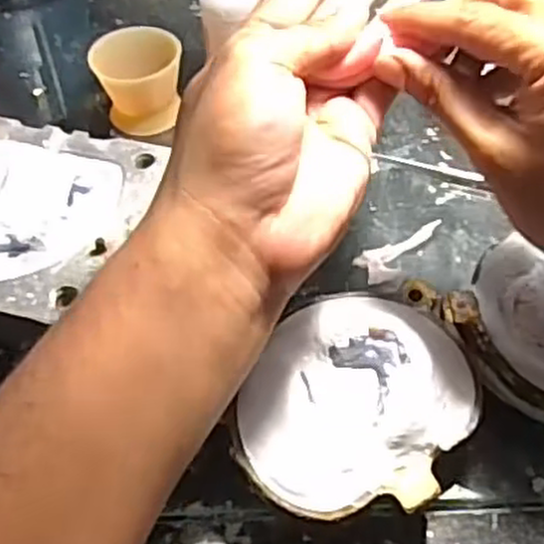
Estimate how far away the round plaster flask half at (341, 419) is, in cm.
32.1
